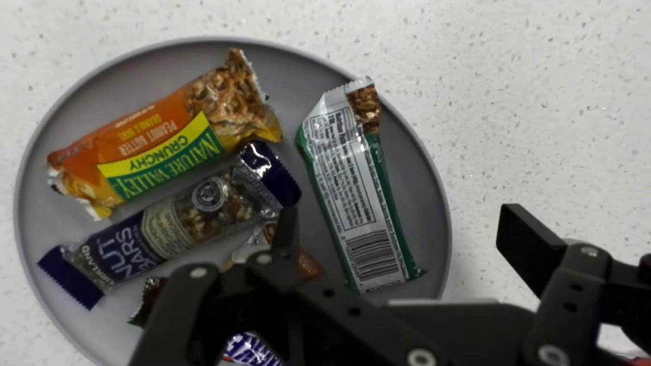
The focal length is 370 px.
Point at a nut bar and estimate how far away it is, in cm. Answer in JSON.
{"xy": [195, 125], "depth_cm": 18.8}
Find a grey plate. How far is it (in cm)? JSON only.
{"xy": [136, 79], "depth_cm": 19.8}
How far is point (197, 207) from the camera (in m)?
0.211
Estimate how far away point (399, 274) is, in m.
0.231
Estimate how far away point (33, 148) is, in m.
0.206
